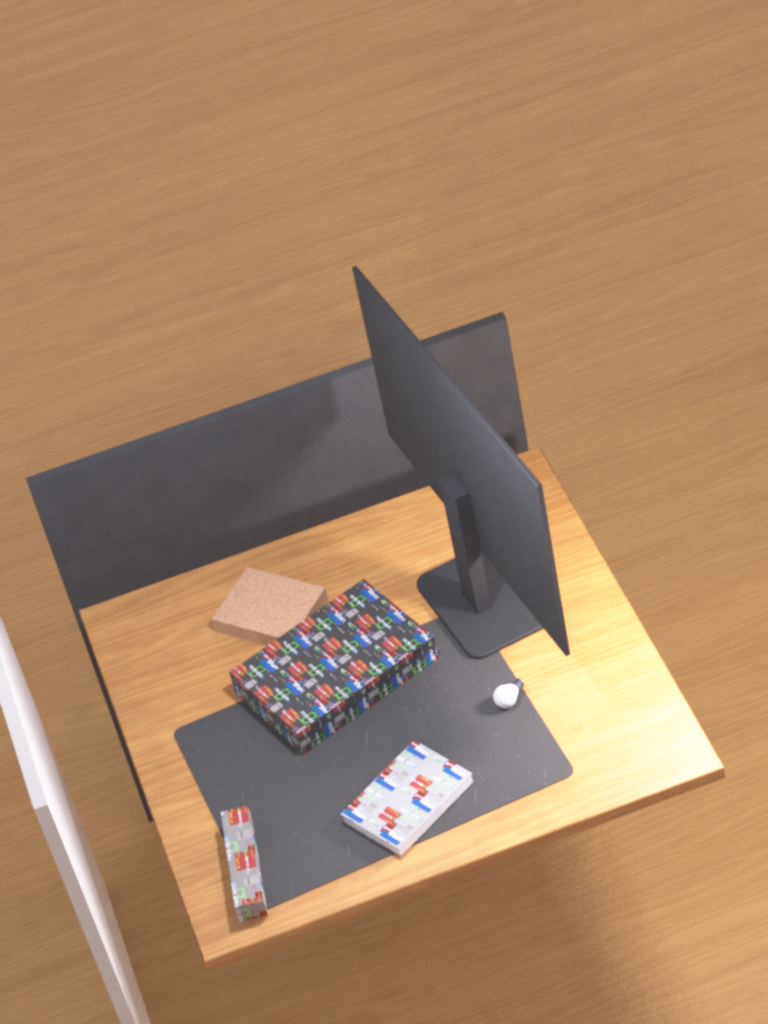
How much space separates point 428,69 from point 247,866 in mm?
3127

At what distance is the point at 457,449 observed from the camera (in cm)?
415.0

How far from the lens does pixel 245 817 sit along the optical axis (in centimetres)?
412.0

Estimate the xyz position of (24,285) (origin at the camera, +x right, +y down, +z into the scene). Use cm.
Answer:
(-85.2, -53.7, 635.0)

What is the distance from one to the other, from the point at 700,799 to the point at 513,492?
1211mm

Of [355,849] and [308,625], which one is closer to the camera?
[355,849]

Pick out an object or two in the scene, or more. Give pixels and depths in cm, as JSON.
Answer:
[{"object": "monitor", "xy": [475, 493], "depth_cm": 416.7}, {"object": "book", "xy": [407, 798], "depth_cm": 412.1}]

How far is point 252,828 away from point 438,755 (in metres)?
0.311

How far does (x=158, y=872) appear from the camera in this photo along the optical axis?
16.568ft

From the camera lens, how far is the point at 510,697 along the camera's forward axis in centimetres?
421.9

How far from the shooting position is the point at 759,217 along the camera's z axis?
240.01 inches

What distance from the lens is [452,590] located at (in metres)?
4.425

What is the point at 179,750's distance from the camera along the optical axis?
4292 millimetres

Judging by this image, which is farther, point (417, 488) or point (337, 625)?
point (417, 488)

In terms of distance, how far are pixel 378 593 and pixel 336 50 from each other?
276.1 cm

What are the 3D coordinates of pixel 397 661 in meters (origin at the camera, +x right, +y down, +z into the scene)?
(0.022, 0.239, 4.275)

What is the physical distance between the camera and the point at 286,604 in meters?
4.436

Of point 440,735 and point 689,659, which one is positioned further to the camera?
point 689,659
